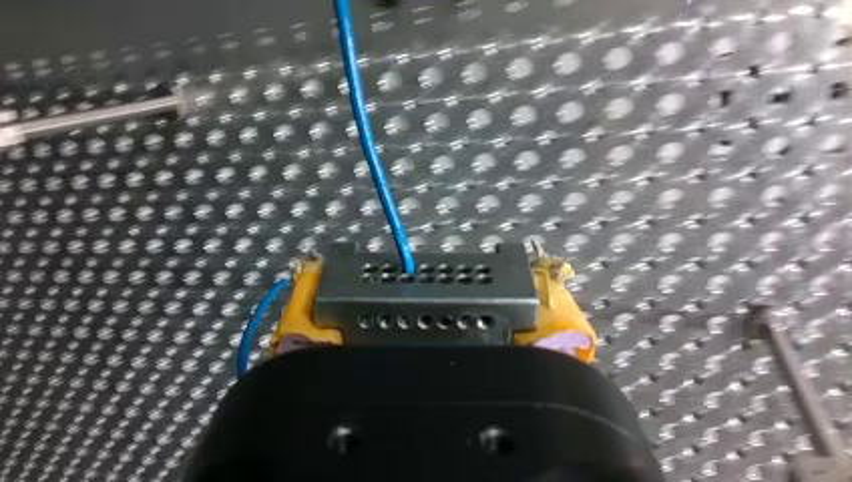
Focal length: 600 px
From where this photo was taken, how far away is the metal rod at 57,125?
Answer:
It's 0.250 m away.
